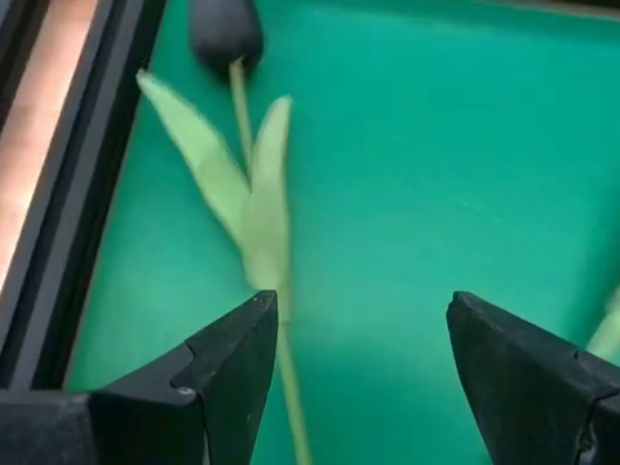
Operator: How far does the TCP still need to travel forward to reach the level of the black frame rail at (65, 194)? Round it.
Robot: 7 cm
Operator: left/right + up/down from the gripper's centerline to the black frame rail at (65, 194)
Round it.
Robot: 11 cm to the left; 1 cm up
